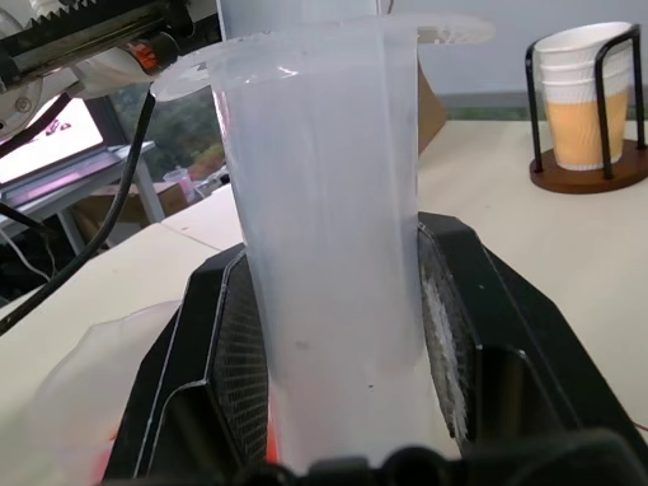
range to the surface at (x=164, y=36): 13.1 centimeters.
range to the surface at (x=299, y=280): 8.8 centimeters.
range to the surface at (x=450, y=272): 7.7 centimeters.
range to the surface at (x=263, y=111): 8.2 centimeters.
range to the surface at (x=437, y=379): 8.9 centimeters.
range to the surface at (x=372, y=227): 8.6 centimeters.
